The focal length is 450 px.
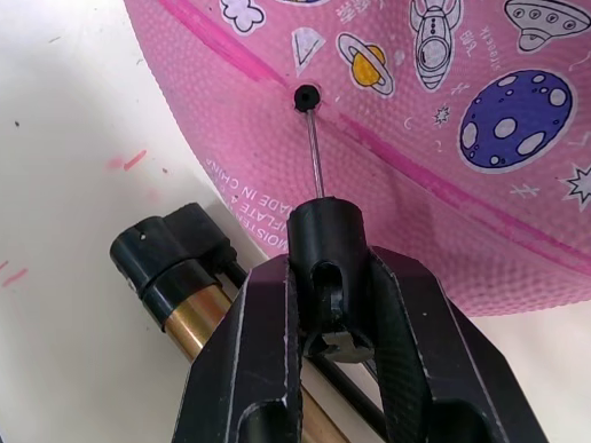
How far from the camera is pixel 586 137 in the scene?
94 millimetres

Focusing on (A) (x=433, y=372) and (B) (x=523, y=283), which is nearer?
(A) (x=433, y=372)

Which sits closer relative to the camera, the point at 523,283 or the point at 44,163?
the point at 523,283

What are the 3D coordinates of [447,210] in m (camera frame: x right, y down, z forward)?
(0.037, -0.003, 0.109)

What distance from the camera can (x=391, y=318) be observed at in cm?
7.6

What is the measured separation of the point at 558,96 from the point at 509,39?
0.062ft

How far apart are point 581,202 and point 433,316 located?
0.048 metres

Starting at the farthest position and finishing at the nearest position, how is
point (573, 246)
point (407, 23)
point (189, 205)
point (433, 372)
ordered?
point (189, 205), point (407, 23), point (573, 246), point (433, 372)

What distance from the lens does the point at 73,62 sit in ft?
0.833

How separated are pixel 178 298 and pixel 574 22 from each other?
0.156 m

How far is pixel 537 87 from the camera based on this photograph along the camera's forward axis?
103mm

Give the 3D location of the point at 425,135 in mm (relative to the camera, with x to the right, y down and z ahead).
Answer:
(34, -22, 117)

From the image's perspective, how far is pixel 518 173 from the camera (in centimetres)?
10.1

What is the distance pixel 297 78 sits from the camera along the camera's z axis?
12.4cm

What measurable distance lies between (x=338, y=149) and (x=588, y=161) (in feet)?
0.191

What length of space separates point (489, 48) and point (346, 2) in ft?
0.129

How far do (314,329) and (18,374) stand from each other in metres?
0.196

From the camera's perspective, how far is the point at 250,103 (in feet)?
0.417

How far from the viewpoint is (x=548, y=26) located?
102 mm

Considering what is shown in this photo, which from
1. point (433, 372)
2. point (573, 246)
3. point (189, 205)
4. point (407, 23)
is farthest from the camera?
point (189, 205)

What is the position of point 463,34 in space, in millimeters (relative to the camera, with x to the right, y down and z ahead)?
(43, -47, 115)

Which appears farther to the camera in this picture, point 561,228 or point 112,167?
point 112,167

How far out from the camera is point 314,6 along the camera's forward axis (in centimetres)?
12.2
